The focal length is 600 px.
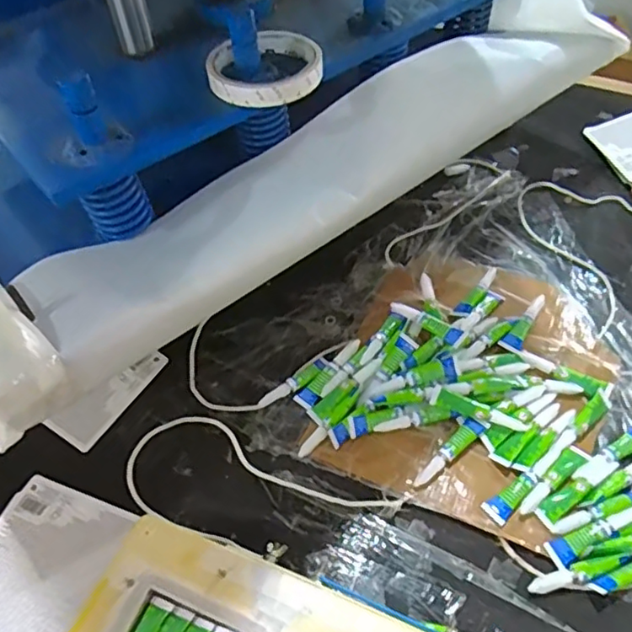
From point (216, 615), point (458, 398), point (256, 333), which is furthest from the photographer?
point (256, 333)

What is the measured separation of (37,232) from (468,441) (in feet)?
1.306

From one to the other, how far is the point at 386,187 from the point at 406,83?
88 mm

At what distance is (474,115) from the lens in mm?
554

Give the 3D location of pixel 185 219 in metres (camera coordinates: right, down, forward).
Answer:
(-0.102, -0.076, 0.473)

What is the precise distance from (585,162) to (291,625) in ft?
2.079

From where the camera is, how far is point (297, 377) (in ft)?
1.847

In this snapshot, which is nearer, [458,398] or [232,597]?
[232,597]

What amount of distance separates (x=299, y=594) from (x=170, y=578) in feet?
0.310

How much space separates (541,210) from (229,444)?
0.447 metres

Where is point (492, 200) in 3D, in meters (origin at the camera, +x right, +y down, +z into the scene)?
(0.208, -0.135, 0.708)

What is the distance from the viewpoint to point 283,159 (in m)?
0.500

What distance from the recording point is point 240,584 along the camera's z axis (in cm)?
42.6

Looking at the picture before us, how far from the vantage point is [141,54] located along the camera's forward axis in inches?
20.23

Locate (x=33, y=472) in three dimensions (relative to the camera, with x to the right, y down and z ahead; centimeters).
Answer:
(-24.4, 13.5, 52.1)

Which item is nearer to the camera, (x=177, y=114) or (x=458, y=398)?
(x=177, y=114)

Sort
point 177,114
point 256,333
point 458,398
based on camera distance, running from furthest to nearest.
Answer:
1. point 256,333
2. point 458,398
3. point 177,114

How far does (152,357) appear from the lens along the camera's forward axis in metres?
0.589

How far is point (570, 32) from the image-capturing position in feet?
2.004

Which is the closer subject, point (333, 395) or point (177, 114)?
point (177, 114)

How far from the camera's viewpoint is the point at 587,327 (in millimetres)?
587

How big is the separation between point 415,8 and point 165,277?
33.0cm

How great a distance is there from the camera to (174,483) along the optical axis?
0.511 meters
